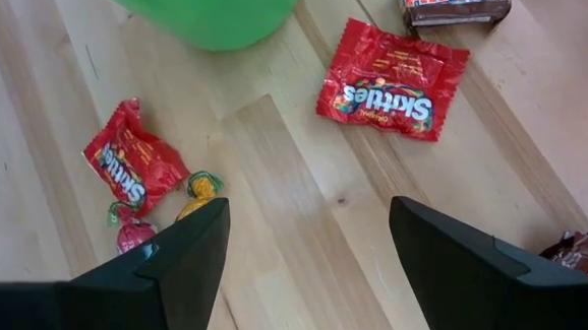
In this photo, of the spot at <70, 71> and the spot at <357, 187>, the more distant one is the spot at <70, 71>.
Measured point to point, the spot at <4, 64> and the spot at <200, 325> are 34.7 centimetres apart.
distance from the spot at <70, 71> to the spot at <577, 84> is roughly 37.4 centimetres
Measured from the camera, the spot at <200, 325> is 8.1 centimetres away.
